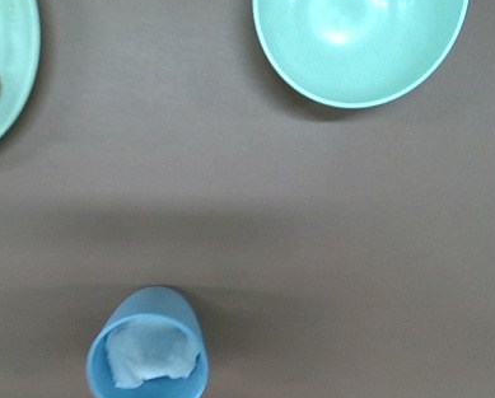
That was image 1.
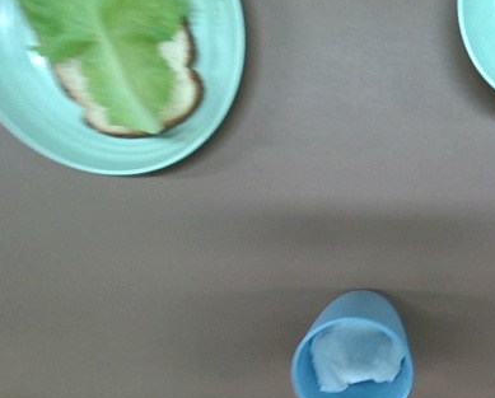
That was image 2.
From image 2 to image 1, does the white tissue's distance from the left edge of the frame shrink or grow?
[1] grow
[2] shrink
[2] shrink
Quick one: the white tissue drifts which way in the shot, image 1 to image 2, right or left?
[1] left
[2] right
[2] right
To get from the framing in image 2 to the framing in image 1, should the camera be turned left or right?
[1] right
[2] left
[1] right
